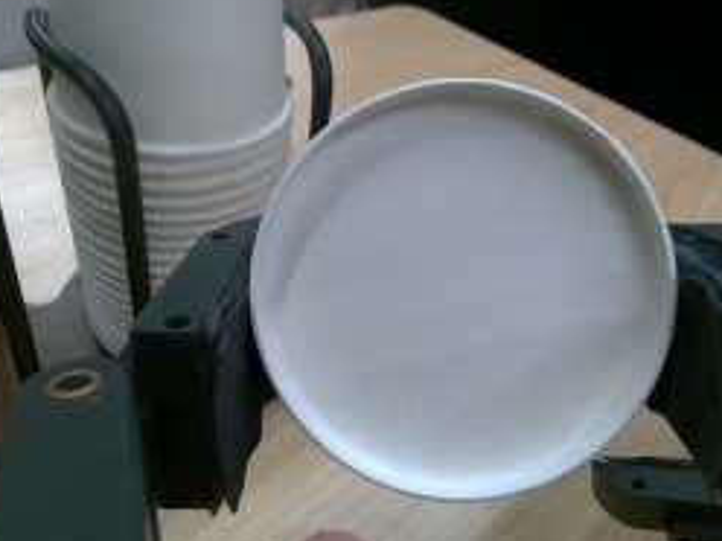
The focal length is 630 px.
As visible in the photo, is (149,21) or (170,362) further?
(149,21)

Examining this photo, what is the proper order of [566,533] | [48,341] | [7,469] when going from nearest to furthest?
1. [7,469]
2. [566,533]
3. [48,341]

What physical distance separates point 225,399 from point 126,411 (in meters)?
0.015

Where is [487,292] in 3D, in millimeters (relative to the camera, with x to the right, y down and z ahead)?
(18, 3, 89)

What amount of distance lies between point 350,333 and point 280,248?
0.016 m

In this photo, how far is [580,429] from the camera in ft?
0.278

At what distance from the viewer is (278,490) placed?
0.737ft

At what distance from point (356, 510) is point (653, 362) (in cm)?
16.1

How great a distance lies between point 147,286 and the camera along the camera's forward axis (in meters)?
0.204

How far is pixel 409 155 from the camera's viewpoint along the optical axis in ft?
0.292

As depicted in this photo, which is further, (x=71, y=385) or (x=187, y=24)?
(x=187, y=24)

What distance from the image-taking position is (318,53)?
205mm

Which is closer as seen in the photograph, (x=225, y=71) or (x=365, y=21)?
(x=225, y=71)

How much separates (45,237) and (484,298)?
0.278 m

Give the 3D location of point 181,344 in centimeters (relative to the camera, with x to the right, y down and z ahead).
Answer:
(-2.0, 0.8, 7.2)

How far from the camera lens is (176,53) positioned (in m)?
0.167

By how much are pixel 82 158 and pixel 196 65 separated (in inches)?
1.79

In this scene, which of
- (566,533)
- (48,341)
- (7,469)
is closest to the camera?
(7,469)

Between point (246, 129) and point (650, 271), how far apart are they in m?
0.134

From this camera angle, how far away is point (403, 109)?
87 millimetres

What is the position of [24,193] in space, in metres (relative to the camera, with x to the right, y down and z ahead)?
(-0.174, -0.040, 0.333)

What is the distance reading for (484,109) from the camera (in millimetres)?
86

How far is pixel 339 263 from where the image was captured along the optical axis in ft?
0.297
